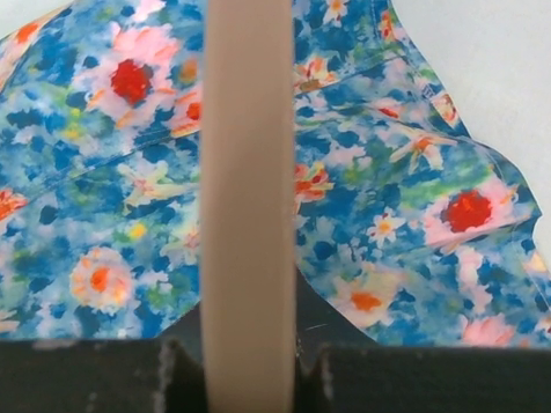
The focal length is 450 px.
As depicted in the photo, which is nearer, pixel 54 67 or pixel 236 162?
pixel 236 162

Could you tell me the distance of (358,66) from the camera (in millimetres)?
283

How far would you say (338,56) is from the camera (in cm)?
28.0

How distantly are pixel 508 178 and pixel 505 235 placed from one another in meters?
0.04

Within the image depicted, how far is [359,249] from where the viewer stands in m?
0.26

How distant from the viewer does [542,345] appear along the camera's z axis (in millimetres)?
249

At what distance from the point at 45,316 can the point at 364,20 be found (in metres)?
0.26

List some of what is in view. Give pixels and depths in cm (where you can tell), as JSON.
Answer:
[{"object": "skirt", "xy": [43, 198], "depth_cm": 25.8}, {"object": "hanger", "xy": [248, 138]}]

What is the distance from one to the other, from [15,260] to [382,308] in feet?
0.69

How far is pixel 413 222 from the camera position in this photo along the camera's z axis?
10.36 inches

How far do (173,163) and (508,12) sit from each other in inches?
9.30

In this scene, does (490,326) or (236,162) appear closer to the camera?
(236,162)

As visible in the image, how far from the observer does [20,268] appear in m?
0.25

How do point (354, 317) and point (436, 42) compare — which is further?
point (436, 42)

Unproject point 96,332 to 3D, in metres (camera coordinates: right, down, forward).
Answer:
(-0.100, 0.070, 0.248)

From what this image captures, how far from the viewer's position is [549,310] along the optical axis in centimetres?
25.2

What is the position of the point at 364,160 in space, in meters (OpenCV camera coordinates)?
(0.052, -0.028, 0.266)

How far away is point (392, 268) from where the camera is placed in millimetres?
254
